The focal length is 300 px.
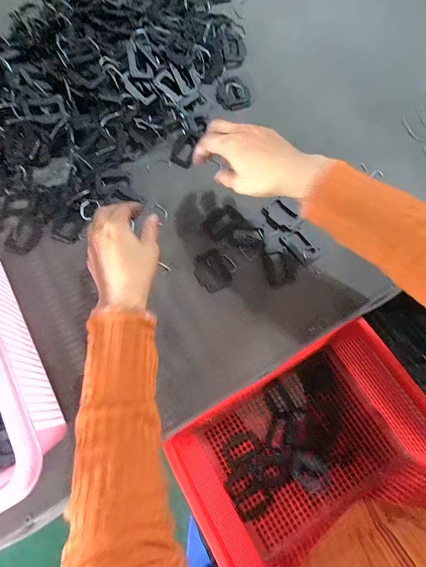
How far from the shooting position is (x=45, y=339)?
0.369 meters

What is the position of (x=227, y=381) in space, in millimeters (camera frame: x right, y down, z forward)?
(17, 115, 353)

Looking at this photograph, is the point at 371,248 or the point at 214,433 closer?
the point at 371,248

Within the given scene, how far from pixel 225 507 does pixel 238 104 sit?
58.0cm

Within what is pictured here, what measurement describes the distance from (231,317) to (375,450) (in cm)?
30.5

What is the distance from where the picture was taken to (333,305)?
0.370 metres

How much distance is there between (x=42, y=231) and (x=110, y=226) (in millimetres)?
167

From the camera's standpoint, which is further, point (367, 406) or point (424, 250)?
point (367, 406)

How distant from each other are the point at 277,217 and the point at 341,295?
0.131 metres

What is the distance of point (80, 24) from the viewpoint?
0.470 metres

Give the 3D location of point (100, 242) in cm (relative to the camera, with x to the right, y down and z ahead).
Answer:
(-11.1, -4.1, 29.8)

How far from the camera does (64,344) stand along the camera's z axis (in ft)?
1.210

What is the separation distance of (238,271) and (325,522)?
362mm

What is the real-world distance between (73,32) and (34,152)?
200mm

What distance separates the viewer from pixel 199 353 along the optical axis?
36.0 cm

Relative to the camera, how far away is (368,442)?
1.463ft

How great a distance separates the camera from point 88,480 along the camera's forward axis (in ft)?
0.768

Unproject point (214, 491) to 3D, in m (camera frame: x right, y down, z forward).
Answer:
(0.003, 0.280, 0.404)

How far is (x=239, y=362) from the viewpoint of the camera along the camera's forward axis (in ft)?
1.180

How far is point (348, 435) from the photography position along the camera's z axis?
0.448 m

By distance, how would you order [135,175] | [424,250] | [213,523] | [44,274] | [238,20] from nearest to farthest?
[424,250]
[213,523]
[44,274]
[135,175]
[238,20]

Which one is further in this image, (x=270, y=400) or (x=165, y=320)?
(x=270, y=400)

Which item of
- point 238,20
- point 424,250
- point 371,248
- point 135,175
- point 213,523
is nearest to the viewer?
point 424,250
